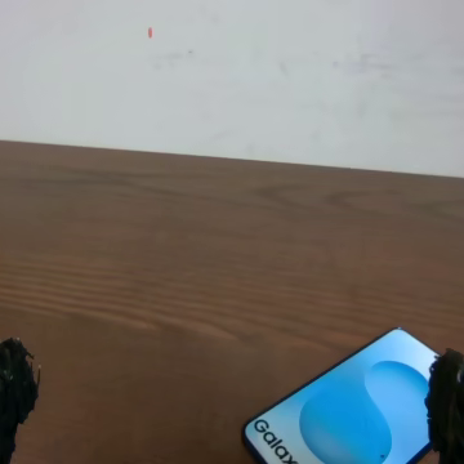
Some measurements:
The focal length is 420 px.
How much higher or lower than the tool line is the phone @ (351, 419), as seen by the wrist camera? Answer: 15.1 centimeters down
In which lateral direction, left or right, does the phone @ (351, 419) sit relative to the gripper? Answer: Right
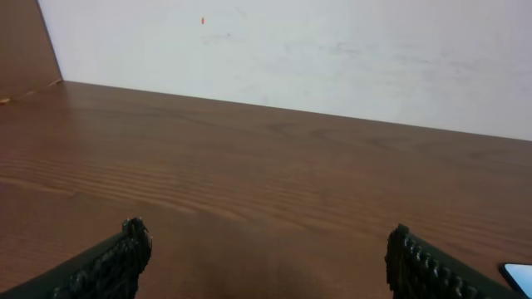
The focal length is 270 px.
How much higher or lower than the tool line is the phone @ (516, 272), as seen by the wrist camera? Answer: 17.5 centimeters down
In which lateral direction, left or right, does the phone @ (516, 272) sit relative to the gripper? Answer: Right
